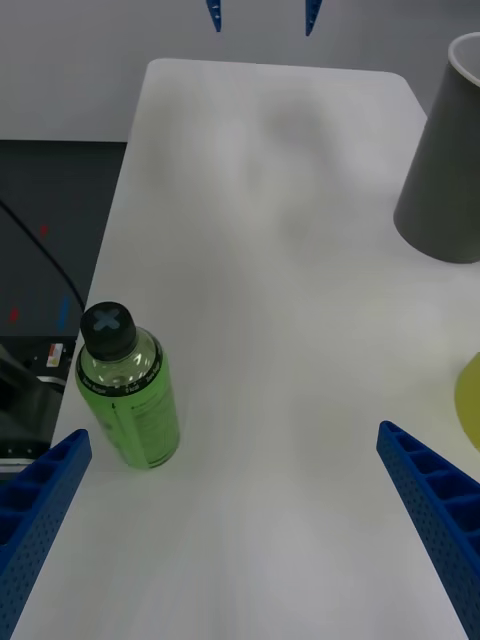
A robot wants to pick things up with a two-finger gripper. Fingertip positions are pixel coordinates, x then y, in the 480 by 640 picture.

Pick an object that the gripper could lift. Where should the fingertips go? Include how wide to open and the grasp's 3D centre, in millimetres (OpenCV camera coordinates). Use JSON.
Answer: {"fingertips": [[63, 364], [166, 342]], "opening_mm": 64, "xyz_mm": [-75, 19, 249]}

